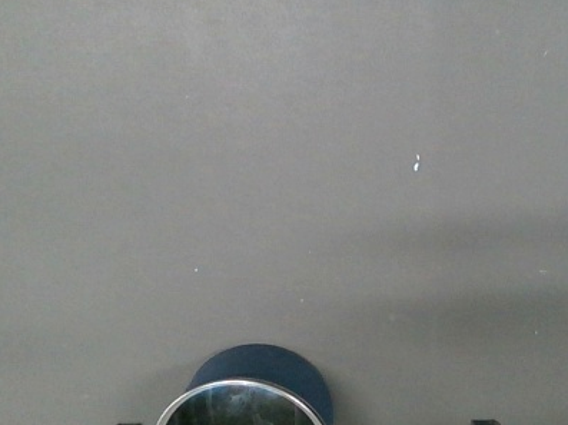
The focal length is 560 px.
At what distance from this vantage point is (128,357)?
1.951 feet

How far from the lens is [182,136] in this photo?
0.54 m

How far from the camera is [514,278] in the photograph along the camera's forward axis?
52.1 centimetres

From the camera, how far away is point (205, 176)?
541 millimetres

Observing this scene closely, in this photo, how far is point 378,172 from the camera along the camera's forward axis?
1.698 ft

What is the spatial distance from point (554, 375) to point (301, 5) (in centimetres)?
43.9

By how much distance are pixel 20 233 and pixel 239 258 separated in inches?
8.63

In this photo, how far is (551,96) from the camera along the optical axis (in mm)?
481

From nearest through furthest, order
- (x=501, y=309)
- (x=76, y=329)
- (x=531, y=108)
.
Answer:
(x=531, y=108), (x=501, y=309), (x=76, y=329)

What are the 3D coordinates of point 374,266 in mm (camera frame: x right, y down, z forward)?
(89, 54, 538)

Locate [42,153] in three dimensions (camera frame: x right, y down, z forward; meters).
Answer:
(-0.228, -0.055, 0.557)

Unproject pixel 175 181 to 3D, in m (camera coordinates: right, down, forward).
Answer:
(-0.102, -0.029, 0.545)

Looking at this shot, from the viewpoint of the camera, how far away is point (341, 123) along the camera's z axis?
51.3 centimetres

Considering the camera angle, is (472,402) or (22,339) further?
(22,339)

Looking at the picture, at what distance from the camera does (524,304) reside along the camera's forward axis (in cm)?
52.5

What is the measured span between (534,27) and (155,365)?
494 millimetres

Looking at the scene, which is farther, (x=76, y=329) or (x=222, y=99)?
(x=76, y=329)

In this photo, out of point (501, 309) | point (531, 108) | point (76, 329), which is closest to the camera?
point (531, 108)

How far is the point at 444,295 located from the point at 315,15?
289mm

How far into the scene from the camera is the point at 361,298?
547 millimetres

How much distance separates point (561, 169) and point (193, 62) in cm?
35.1

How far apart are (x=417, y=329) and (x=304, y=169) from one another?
19.7 cm

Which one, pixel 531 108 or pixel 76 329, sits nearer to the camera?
pixel 531 108
